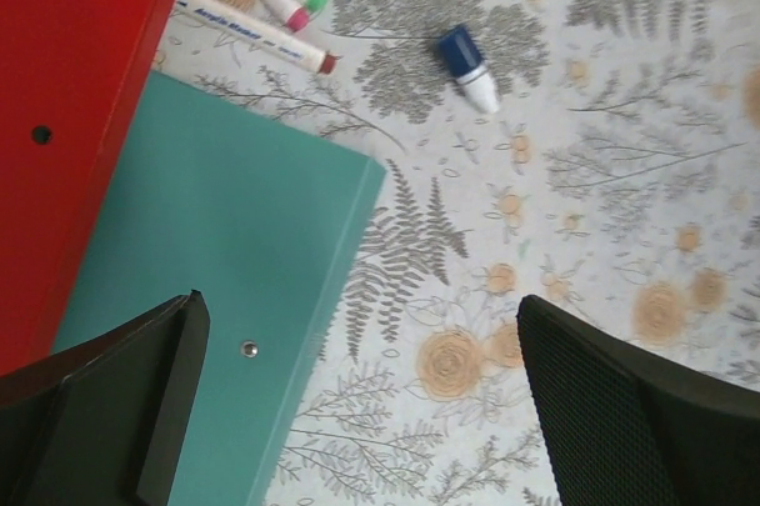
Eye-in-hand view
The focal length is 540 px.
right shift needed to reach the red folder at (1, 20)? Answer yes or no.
no
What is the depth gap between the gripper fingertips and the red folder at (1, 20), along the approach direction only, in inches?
5.0
